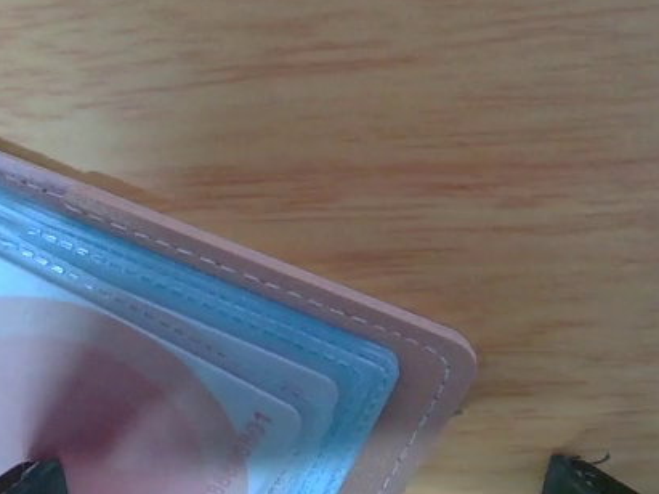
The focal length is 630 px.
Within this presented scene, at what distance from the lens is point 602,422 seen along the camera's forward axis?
0.09m

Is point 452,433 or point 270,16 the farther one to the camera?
point 452,433

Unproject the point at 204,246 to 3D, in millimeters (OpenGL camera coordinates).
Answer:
(-16, 0, -80)

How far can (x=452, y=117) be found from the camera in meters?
0.07

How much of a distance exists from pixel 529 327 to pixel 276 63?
4.7 cm

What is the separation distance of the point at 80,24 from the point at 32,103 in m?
0.01

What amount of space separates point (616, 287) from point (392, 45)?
0.04m

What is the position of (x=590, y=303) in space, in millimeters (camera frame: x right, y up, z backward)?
(34, -7, -83)

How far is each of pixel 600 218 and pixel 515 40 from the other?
0.02m

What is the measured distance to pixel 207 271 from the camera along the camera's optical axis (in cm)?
8.2

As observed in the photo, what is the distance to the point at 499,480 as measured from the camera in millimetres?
96

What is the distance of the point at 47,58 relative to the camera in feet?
0.24

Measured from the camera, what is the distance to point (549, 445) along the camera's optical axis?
93 mm

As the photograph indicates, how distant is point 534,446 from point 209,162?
0.06 meters

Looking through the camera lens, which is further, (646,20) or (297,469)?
(297,469)

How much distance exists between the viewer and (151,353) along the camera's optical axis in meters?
0.09

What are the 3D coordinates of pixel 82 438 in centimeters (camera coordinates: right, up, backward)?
(-3.6, -2.8, -8.9)

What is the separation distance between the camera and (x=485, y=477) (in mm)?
96

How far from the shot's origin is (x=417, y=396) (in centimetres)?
8.8

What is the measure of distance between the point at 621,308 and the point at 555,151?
2.4cm
